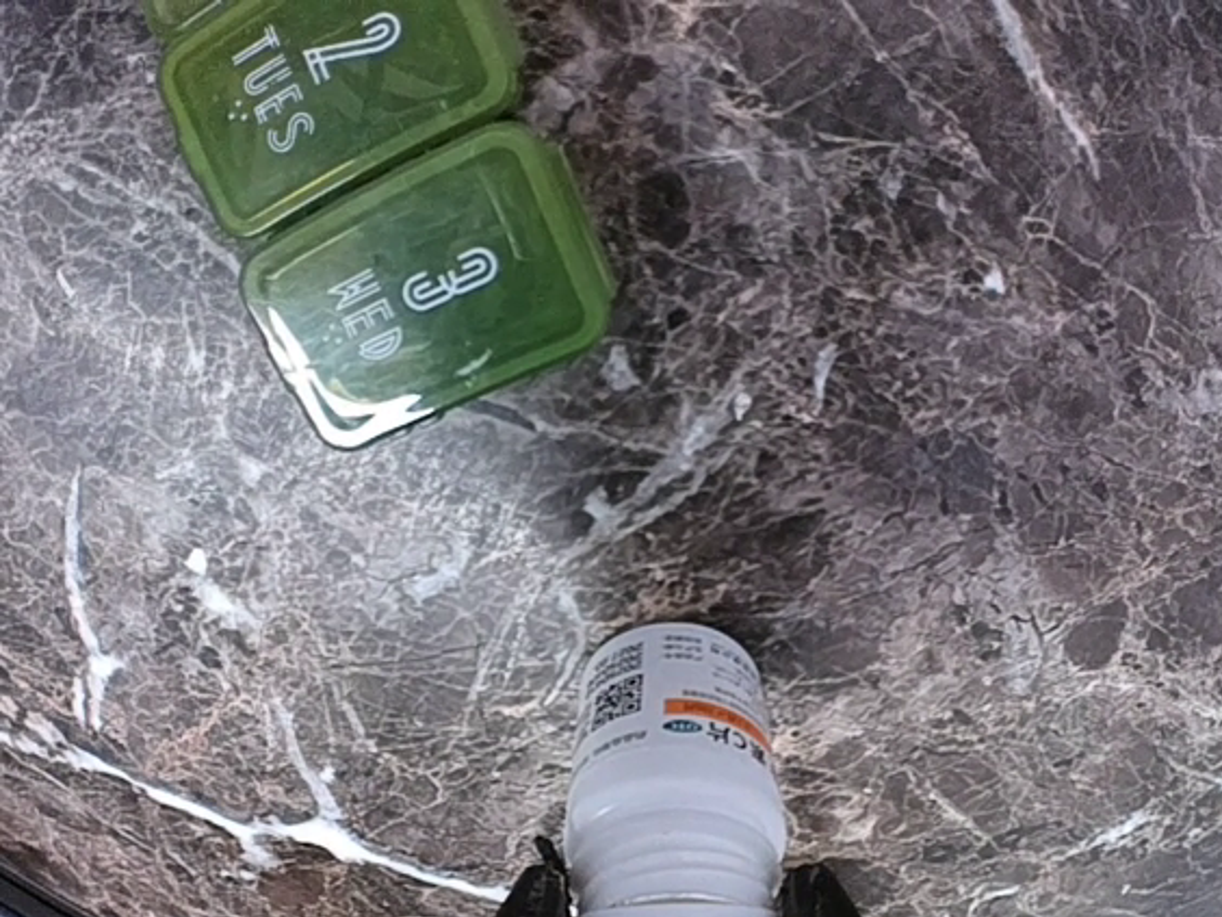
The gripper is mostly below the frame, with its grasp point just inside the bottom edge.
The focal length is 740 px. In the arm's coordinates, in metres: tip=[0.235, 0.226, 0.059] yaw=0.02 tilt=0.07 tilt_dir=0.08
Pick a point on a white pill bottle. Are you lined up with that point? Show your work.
White pill bottle: at (677, 811)
Spot straight below the gripper: (675, 898)
Offset right in the picture ~ 0.000 m
Offset up in the picture ~ 0.012 m
Picture right, in the arm's axes = (cos(yaw), sin(yaw)) = (cos(0.02), sin(0.02)) = (1.000, 0.020)
Picture up, in the arm's axes = (-sin(yaw), cos(yaw)) = (-0.020, 1.000)
Move = offset right * picture right + offset up * picture up = 0.000 * (1.000, 0.020) + 0.012 * (-0.020, 1.000) = (0.000, 0.012) m
Goal = tip + move = (0.235, 0.226) + (0.000, 0.012) = (0.235, 0.238) m
Length of the move = sqrt(0.000**2 + 0.012**2) = 0.012 m
Lined up (within 0.02 m)? 0.012 < 0.02, so yes
